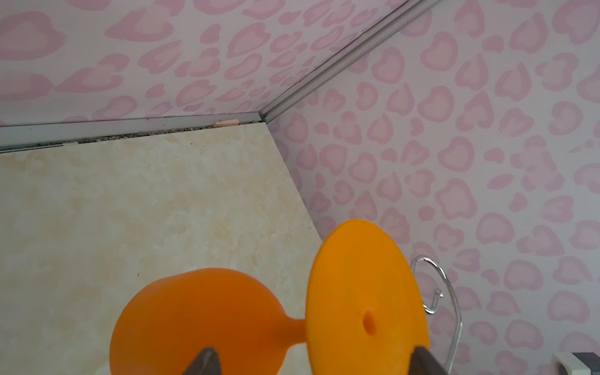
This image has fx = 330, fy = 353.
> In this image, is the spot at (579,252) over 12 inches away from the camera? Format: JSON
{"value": true}
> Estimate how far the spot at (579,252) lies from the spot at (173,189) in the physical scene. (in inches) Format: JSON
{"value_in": 30.1}
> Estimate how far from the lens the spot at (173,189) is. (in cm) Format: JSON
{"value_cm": 50.6}
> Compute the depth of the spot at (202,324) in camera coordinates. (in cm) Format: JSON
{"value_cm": 16.1}
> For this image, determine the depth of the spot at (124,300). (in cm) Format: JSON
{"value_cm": 39.0}
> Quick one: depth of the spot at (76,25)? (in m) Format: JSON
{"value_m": 0.302}
